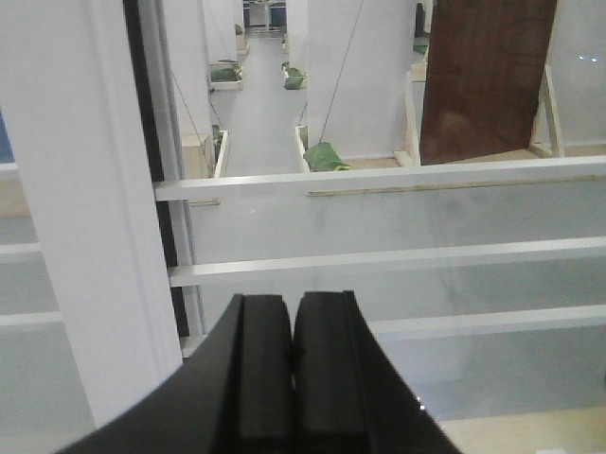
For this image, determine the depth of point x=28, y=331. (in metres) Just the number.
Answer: 0.409
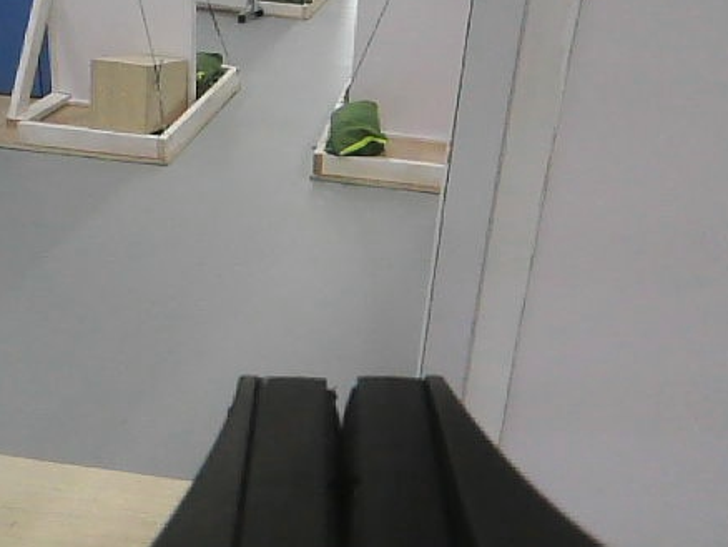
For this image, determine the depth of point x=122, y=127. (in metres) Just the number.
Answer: 2.780
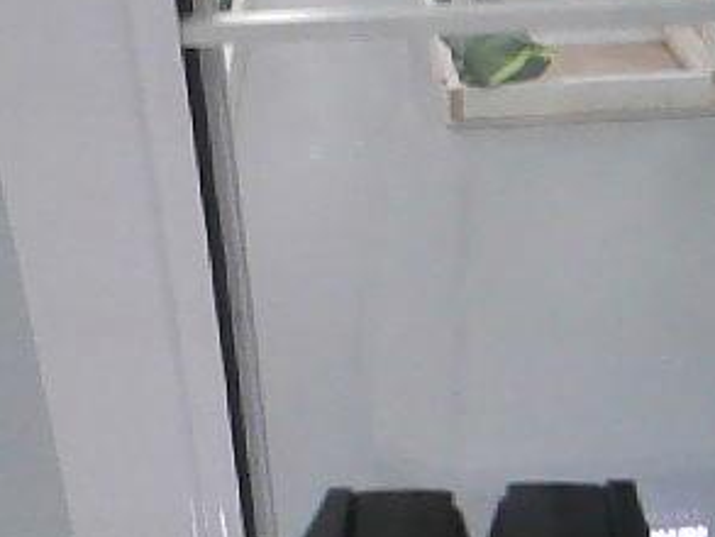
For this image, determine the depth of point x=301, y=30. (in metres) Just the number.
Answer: 0.484
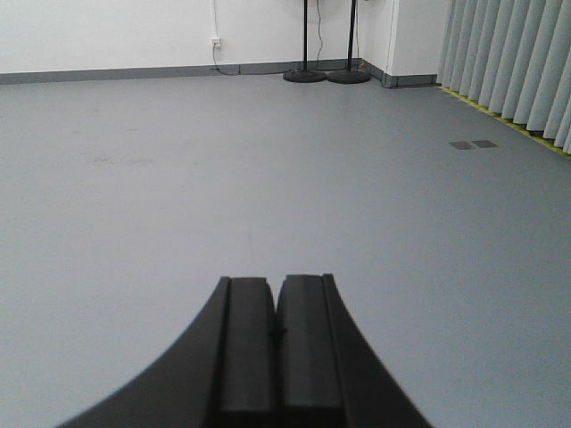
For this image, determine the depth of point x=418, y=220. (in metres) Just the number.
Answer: 1.826
